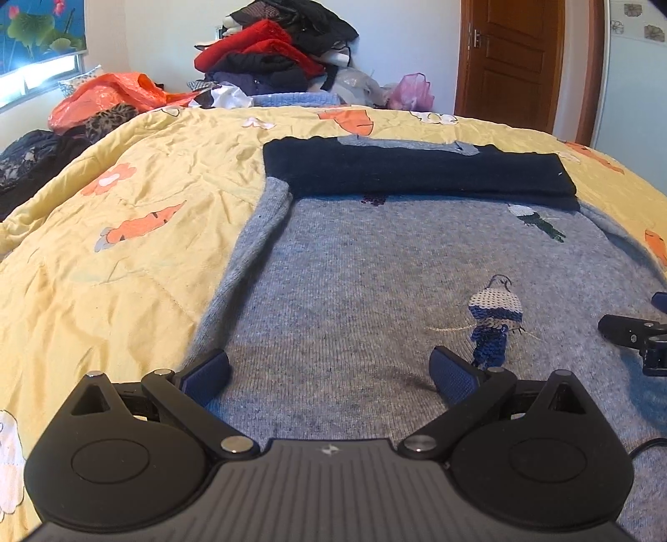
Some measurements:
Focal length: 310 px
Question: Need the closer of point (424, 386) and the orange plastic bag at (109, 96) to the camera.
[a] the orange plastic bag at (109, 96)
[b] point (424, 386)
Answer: [b] point (424, 386)

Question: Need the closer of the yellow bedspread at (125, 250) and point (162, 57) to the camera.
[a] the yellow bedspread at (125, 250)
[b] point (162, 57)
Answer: [a] the yellow bedspread at (125, 250)

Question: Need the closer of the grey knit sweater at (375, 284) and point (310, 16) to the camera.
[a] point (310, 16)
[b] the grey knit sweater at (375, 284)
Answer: [b] the grey knit sweater at (375, 284)

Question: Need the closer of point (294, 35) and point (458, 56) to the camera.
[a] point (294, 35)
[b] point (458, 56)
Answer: [a] point (294, 35)

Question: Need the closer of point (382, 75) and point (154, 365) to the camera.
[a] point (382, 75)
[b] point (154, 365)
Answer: [b] point (154, 365)

